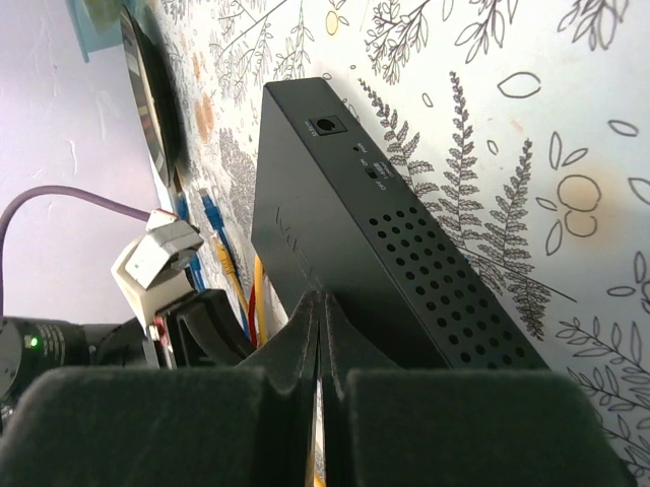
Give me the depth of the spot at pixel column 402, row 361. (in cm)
11.3 cm
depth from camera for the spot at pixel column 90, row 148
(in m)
0.695 m
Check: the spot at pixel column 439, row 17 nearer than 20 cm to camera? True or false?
true
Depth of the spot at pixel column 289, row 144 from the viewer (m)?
0.142 m
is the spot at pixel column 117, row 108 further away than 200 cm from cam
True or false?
false
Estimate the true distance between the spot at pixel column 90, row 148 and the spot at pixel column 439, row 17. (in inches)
29.5 in
